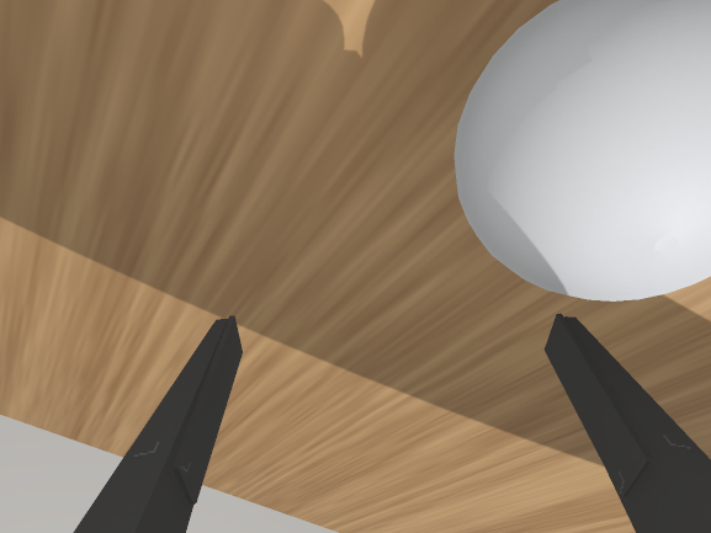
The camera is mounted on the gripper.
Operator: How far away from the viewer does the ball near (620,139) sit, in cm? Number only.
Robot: 5.5
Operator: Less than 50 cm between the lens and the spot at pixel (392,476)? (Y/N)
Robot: Y.
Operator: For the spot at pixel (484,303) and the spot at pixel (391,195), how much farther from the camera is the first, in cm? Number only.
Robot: 2.4
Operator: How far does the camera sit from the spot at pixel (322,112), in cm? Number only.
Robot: 11.1
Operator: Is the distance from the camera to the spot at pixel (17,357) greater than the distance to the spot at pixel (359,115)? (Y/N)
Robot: Y.
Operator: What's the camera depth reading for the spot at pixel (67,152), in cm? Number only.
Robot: 13.0
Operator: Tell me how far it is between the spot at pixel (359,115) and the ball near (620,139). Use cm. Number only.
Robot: 6.9
